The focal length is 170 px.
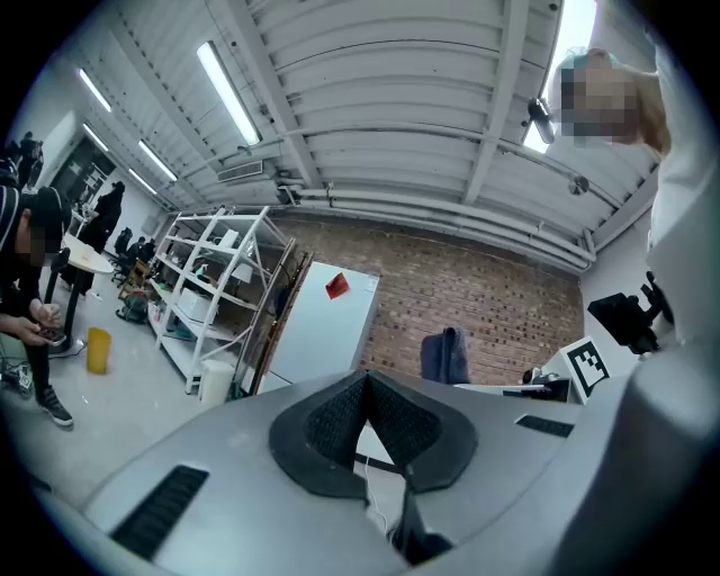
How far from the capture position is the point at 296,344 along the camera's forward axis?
103.5 centimetres

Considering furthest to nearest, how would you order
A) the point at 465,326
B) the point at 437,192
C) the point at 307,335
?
the point at 437,192 > the point at 465,326 > the point at 307,335

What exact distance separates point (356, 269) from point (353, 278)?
2.402 feet

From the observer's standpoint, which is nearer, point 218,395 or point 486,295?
point 218,395

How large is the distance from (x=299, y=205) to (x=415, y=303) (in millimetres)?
1954

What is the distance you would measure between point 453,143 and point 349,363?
2023 mm

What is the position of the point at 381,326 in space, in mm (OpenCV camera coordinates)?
(174, 368, 1597)

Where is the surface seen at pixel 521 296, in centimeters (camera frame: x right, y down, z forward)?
(169.6, 8.9, 145.4)

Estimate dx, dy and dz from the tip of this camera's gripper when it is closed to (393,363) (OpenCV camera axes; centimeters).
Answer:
(25.9, 63.2, 135.1)

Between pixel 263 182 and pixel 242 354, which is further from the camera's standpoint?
pixel 263 182

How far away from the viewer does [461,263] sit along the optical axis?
169.6 cm

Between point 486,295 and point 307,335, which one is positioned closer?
point 307,335

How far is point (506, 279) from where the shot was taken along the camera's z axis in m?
1.549

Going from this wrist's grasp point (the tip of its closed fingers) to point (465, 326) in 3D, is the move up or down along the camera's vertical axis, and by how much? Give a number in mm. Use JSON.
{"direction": "down", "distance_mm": 314}

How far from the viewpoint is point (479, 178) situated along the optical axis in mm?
1222

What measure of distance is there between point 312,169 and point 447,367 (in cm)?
244.5

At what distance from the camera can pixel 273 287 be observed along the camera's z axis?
195.7cm

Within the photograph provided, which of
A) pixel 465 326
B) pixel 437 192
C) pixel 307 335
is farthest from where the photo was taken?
pixel 437 192

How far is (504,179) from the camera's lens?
4.120ft

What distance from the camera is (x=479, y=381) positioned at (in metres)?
1.266

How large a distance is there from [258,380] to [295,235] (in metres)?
1.813

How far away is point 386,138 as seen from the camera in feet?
4.508

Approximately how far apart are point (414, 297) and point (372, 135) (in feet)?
5.576

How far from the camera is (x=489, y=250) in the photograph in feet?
5.573

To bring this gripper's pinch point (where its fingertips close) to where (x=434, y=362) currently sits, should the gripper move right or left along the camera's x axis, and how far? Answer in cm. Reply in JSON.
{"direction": "right", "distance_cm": 7.4}

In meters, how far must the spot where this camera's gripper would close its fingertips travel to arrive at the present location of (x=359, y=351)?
1.140

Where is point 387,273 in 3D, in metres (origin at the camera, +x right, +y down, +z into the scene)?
(0.252, -0.151, 1.784)
